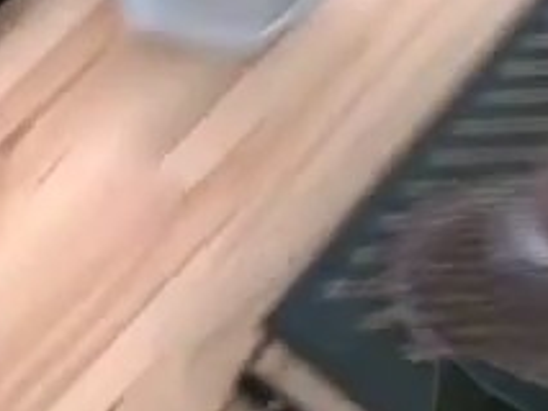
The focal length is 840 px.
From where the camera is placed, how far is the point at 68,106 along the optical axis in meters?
0.44

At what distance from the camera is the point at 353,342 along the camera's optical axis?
0.904ft

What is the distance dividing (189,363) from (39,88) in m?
0.17

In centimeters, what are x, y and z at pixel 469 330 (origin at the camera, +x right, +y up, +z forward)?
(5.8, -3.9, 26.6)

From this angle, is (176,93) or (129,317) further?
(176,93)

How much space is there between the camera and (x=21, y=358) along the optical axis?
386mm

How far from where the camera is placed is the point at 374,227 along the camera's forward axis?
293 mm

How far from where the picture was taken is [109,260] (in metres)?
0.41

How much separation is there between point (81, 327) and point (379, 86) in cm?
21.3

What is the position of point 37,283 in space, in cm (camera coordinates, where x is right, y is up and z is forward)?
(-11.8, -3.9, 40.2)

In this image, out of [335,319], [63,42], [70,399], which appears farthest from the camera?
[63,42]

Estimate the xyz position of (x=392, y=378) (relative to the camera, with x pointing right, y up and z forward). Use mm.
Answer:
(36, -56, 273)

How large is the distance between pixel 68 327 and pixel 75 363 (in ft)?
0.06

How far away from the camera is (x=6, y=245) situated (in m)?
0.41

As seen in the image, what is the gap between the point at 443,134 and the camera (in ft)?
1.02

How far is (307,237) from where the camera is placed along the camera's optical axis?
1.433 feet

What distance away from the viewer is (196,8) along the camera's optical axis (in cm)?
43.8

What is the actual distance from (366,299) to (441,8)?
0.28 m

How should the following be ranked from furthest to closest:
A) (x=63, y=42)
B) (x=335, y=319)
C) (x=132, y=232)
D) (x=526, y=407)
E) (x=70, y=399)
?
(x=63, y=42) → (x=132, y=232) → (x=70, y=399) → (x=335, y=319) → (x=526, y=407)

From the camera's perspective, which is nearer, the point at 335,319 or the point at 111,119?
the point at 335,319

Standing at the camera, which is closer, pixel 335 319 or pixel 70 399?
pixel 335 319

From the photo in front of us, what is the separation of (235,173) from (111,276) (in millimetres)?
87

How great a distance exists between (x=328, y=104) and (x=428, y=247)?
21.3 centimetres
